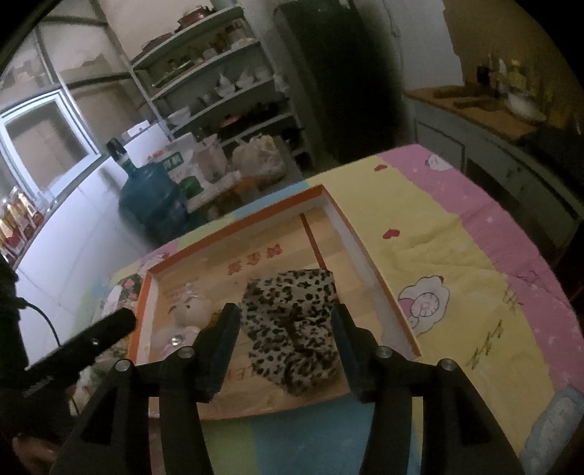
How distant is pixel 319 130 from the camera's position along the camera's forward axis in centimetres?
181.1

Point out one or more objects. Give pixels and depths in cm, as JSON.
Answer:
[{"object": "leopard-print soft pouch", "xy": [292, 325], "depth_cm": 16.9}]

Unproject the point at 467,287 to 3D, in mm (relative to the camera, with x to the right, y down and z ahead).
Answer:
(158, 32, 149)

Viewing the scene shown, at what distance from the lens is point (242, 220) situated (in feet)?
0.94

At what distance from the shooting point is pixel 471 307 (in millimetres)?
137

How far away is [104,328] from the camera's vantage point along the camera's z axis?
3.93 inches

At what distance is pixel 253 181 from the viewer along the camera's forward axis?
0.90 meters

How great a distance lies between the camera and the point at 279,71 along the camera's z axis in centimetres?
127.9

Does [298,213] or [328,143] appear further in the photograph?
[328,143]

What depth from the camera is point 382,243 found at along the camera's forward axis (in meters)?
0.22

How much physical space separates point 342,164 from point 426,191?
1.65 meters

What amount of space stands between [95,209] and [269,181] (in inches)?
30.56

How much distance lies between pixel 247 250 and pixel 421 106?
3.014 feet

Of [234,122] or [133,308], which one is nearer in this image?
[133,308]

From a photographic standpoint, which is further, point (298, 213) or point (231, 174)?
point (231, 174)

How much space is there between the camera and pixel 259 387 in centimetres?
16.9

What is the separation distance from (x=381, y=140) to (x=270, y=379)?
76.97 inches

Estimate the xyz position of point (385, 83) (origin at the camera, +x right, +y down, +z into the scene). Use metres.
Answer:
(0.759, -1.293, 1.266)
